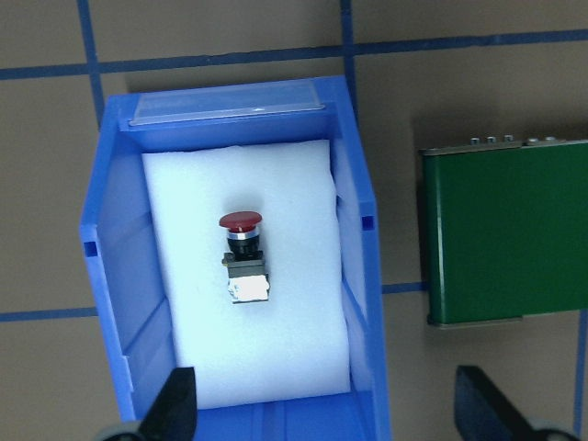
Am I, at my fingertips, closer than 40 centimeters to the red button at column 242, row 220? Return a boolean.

True

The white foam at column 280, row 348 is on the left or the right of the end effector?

The white foam at column 280, row 348? left.

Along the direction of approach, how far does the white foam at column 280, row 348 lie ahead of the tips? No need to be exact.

25 centimeters ahead.

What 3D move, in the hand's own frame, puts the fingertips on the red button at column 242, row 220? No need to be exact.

The fingertips will meet the red button at column 242, row 220 after a gripper-frame move of 6 centimeters to the left, 4 centimeters up and 21 centimeters forward.

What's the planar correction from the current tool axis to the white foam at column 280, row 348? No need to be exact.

It's 3 centimeters to the left and 10 centimeters down.

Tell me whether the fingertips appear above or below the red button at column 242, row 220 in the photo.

In the photo, the fingertips are below the red button at column 242, row 220.

